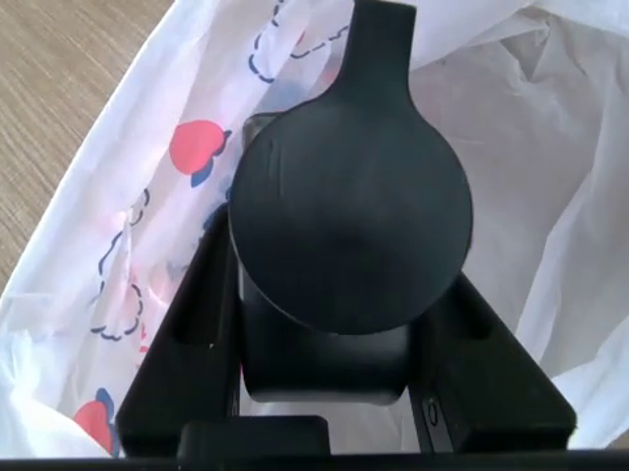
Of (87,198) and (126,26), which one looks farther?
(126,26)

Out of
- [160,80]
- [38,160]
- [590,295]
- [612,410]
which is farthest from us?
[38,160]

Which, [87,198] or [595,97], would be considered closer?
[87,198]

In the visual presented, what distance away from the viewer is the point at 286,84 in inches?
8.17

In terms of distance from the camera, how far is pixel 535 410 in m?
0.073

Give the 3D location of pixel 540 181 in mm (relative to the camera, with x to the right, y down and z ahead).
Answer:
(110, -27, 221)

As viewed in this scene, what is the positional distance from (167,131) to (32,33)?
0.186 m

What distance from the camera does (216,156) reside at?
0.191 meters

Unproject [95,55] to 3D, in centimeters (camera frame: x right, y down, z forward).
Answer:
(-13.6, -11.2, 25.4)

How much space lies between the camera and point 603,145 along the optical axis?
211 mm

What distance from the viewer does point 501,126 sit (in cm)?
23.1

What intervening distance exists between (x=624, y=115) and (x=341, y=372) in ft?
0.649

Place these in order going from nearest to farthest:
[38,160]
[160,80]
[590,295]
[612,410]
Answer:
1. [612,410]
2. [160,80]
3. [590,295]
4. [38,160]

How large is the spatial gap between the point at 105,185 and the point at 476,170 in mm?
177

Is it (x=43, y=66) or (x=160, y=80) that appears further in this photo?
(x=43, y=66)

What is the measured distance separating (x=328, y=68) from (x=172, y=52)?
98 millimetres

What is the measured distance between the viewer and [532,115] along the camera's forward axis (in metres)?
0.230

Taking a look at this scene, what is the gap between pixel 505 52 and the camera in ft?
0.779

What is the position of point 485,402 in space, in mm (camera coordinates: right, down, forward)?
(28, 28, 74)

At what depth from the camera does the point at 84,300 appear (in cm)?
15.5

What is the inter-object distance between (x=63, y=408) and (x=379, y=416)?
0.441 ft

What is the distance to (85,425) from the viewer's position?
160 mm

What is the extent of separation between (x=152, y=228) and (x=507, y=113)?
7.37 inches
